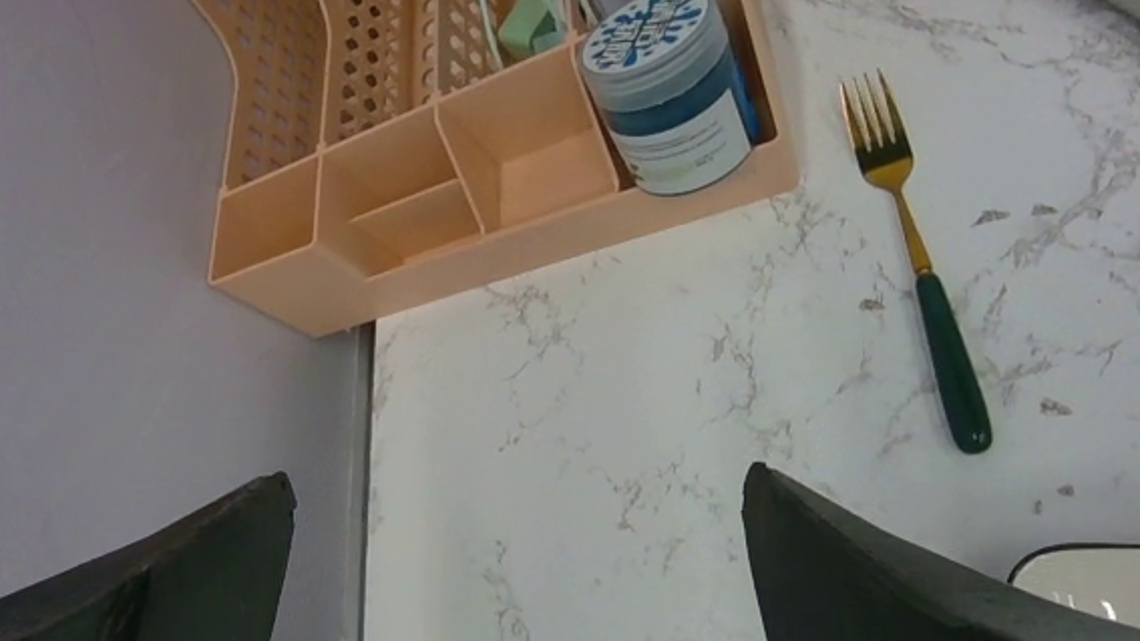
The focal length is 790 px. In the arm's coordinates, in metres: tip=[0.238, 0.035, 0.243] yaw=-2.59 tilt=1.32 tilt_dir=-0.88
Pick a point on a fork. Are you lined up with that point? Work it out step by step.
Fork: pixel (871, 115)
Spot straight below the gripper: (787, 616)
Error right in the image ≈ 0.075 m
Error up in the image ≈ 0.234 m
Image right, in the arm's axes = (cos(yaw), sin(yaw)) = (cos(-2.59), sin(-2.59)) = (-0.852, -0.524)
Image up, in the arm's axes = (-sin(yaw), cos(yaw)) = (0.524, -0.852)
Move = error right × image right + error up × image up = 0.075 × (-0.852, -0.524) + 0.234 × (0.524, -0.852) = (0.059, -0.239) m
New position = tip + move = (0.238, 0.035) + (0.059, -0.239) = (0.297, -0.204) m
Distance to move = √(0.059² + (-0.239)²) = 0.246 m
Lined up (within 0.02 m)? 0.246 ≥ 0.02, so no
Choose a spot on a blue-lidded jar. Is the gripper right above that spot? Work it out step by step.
Blue-lidded jar: pixel (662, 75)
Spot straight below the gripper: (787, 616)
Error right in the image ≈ 0.002 m
Error up in the image ≈ 0.205 m
Image right, in the arm's axes = (cos(yaw), sin(yaw)) = (cos(-2.59), sin(-2.59)) = (-0.852, -0.524)
Image up, in the arm's axes = (-sin(yaw), cos(yaw)) = (0.524, -0.852)
Move = error right × image right + error up × image up = 0.002 × (-0.852, -0.524) + 0.205 × (0.524, -0.852) = (0.106, -0.176) m
New position = tip + move = (0.238, 0.035) + (0.106, -0.176) = (0.344, -0.141) m
Distance to move = √(0.106² + (-0.176)²) = 0.205 m
Lined up (within 0.02 m)? 0.205 ≥ 0.02, so no
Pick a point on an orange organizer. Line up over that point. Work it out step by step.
Orange organizer: pixel (403, 173)
Spot straight below the gripper: (787, 616)
Error right in the image ≈ -0.171 m
Error up in the image ≈ 0.256 m
Image right, in the arm's axes = (cos(yaw), sin(yaw)) = (cos(-2.59), sin(-2.59)) = (-0.852, -0.524)
Image up, in the arm's axes = (-sin(yaw), cos(yaw)) = (0.524, -0.852)
Move = error right × image right + error up × image up = -0.171 × (-0.852, -0.524) + 0.256 × (0.524, -0.852) = (0.280, -0.129) m
New position = tip + move = (0.238, 0.035) + (0.280, -0.129) = (0.518, -0.094) m
Distance to move = √(0.280² + (-0.129)²) = 0.308 m
Lined up to begin with (within 0.02 m)? 0.308 ≥ 0.02, so no
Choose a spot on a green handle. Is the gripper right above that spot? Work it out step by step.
Green handle: pixel (952, 366)
Spot straight below the gripper: (787, 616)
Error right in the image ≈ 0.083 m
Error up in the image ≈ 0.095 m
Image right, in the arm's axes = (cos(yaw), sin(yaw)) = (cos(-2.59), sin(-2.59)) = (-0.852, -0.524)
Image up, in the arm's axes = (-sin(yaw), cos(yaw)) = (0.524, -0.852)
Move = error right × image right + error up × image up = 0.083 × (-0.852, -0.524) + 0.095 × (0.524, -0.852) = (-0.021, -0.124) m
New position = tip + move = (0.238, 0.035) + (-0.021, -0.124) = (0.217, -0.089) m
Distance to move = √((-0.021)² + (-0.124)²) = 0.126 m
Lined up (within 0.02 m)? 0.126 ≥ 0.02, so no
